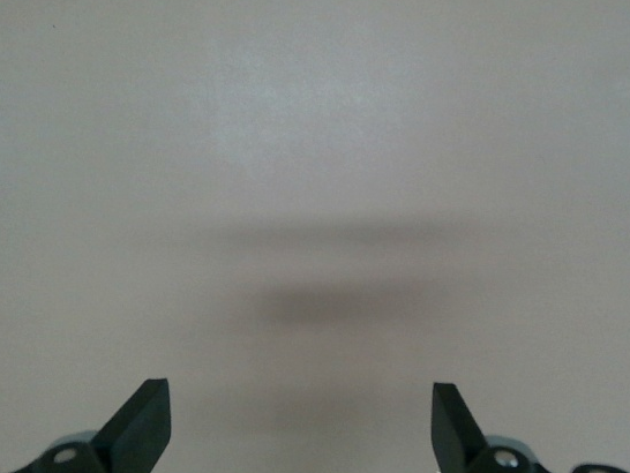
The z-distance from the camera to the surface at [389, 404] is 21.6 in.
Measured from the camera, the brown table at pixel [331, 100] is 19.0 in away.
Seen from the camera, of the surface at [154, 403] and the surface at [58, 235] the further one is the surface at [58, 235].
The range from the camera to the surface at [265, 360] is 21.1 in.
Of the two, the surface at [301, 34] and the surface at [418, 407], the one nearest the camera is the surface at [301, 34].
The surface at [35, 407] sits 21.5 in from the camera.
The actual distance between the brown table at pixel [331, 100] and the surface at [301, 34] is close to 3.0 in.
